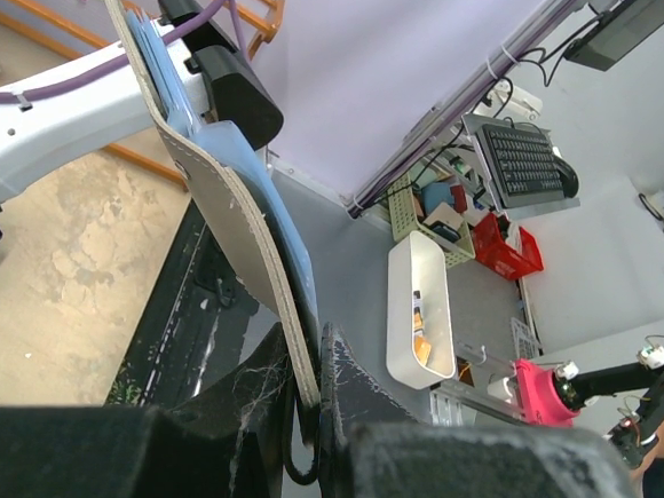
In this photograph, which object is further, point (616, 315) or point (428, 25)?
point (616, 315)

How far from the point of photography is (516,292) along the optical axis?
10.561ft

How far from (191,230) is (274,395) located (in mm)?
692

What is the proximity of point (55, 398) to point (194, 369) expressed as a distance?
0.166 metres

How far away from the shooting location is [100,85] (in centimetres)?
31.9

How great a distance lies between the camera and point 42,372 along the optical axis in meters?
0.503

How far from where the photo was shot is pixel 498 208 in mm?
728

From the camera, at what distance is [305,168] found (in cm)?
99.7

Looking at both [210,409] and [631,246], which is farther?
[631,246]

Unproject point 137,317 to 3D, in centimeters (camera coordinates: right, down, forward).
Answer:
(-26.6, 9.4, 60.7)

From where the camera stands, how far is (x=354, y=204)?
3.363 ft

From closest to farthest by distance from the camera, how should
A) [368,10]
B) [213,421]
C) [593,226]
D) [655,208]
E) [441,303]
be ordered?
[213,421] < [368,10] < [441,303] < [655,208] < [593,226]

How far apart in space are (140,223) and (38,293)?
18.3 cm

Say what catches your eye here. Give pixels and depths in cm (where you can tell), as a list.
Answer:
- red basket (513, 244): 315.7 cm
- keyboard (519, 160): 80.1 cm
- white tub (417, 309)

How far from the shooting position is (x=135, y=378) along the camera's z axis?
0.563m

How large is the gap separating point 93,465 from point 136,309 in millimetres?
637

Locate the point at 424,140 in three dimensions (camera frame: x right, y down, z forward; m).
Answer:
(0.183, -0.216, 0.887)

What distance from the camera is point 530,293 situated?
319.8 centimetres
